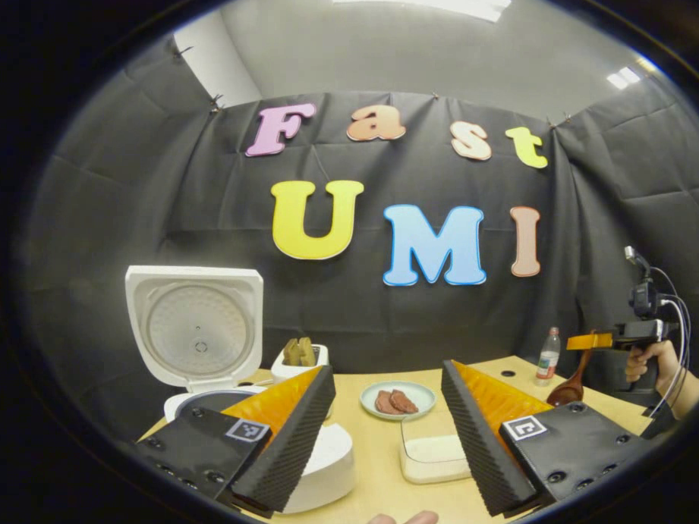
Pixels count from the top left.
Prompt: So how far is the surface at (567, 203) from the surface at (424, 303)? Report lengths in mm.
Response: 751 mm

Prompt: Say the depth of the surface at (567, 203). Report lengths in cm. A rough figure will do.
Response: 64 cm

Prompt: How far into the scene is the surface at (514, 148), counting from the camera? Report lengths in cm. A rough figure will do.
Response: 83 cm

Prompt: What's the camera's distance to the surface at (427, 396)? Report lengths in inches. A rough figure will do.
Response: 23 in

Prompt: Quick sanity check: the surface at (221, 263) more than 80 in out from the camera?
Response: no

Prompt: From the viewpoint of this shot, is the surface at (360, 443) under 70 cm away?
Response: yes

